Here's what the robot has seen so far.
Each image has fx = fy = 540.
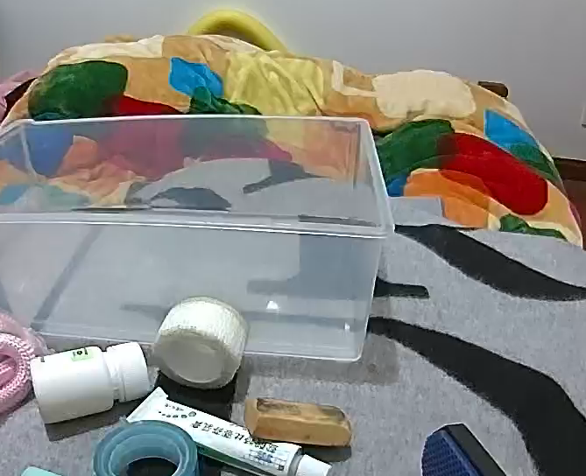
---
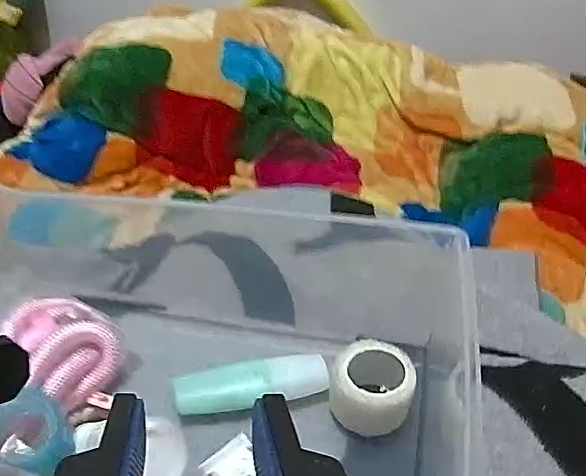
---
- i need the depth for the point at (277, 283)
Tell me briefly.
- 10.6 inches from the camera.
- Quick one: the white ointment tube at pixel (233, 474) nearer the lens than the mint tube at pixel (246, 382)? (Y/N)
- Y
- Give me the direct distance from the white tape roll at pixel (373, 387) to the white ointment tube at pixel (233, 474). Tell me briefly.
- Roughly 2.9 inches.
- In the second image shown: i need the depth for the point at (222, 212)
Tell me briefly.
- Roughly 9.9 inches from the viewpoint.
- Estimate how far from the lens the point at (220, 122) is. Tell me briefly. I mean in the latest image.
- I'd say 27.6 inches.
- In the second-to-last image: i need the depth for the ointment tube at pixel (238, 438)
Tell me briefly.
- Roughly 7.7 inches.
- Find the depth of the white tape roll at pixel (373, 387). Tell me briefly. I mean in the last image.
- 9.3 inches from the camera.
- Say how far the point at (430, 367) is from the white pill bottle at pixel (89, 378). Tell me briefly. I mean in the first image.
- approx 6.2 inches
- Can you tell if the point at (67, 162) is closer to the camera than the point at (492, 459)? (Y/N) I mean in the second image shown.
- N
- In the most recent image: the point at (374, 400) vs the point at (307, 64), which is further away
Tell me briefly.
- It's the point at (307, 64).
